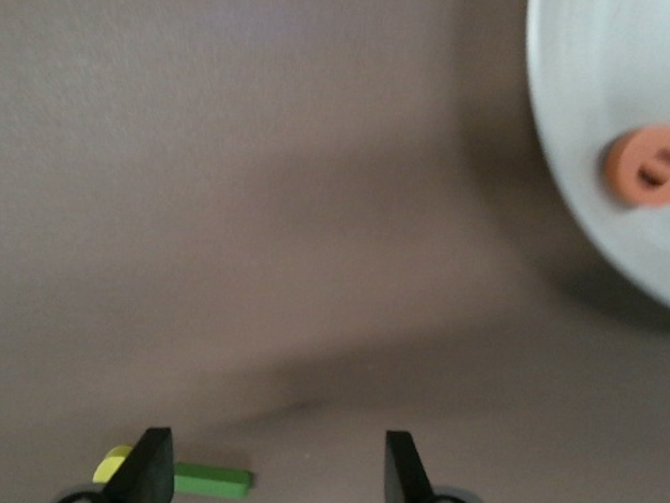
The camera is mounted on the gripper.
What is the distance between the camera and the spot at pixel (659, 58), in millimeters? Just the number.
167
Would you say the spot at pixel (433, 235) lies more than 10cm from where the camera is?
Yes.
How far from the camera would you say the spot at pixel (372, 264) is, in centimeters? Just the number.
18.8
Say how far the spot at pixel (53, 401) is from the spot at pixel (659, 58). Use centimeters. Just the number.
24.9
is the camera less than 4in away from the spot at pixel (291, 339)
No.
